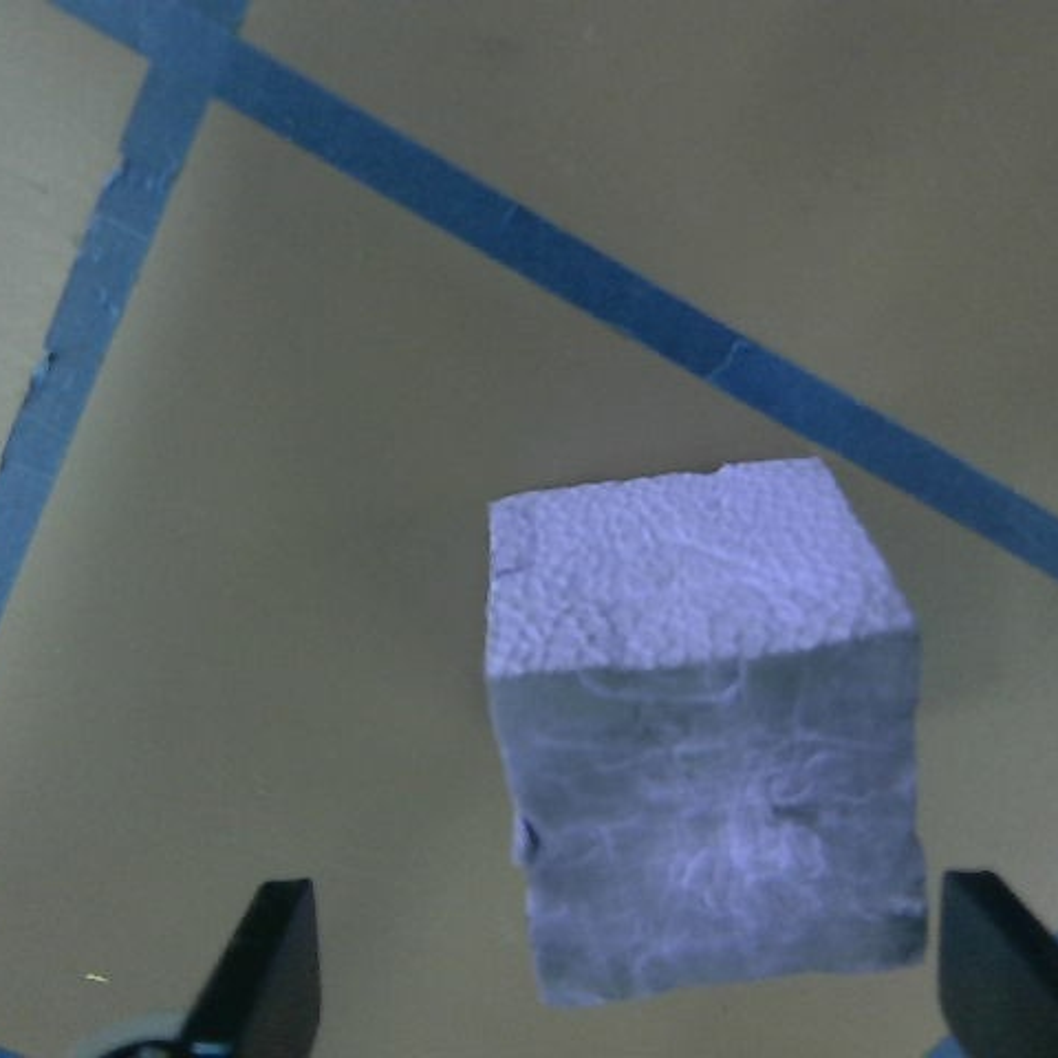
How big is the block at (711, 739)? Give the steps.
Actual size ~ 8.1 cm
Endpoints: (679, 474), (740, 979)
Apparent size = sqrt((740 - 679)**2 + (979 - 474)**2) = 509 px
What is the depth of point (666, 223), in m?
0.165
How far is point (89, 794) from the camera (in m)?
0.216
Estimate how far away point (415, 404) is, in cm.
17.8
